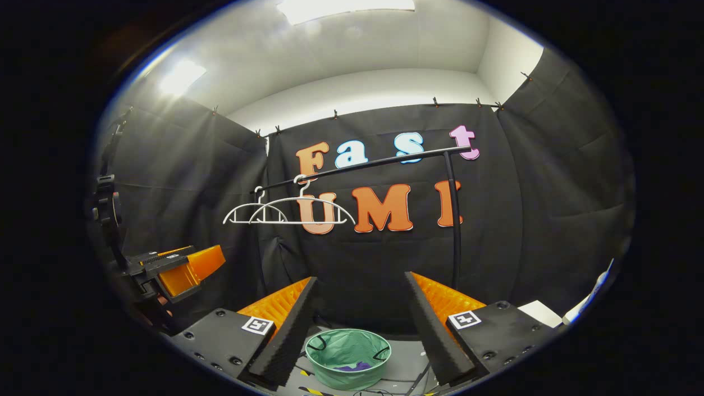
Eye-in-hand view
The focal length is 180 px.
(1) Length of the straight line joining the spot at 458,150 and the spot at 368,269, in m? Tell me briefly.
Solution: About 1.011 m.
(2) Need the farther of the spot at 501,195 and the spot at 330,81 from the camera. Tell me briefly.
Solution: The spot at 330,81 is further away.
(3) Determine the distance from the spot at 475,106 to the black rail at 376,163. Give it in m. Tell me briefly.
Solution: The distance is about 1.216 m.
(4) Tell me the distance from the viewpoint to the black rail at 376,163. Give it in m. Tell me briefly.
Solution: Around 0.514 m.
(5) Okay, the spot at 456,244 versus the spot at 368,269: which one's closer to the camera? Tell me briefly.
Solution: The spot at 456,244 is the nearer one.
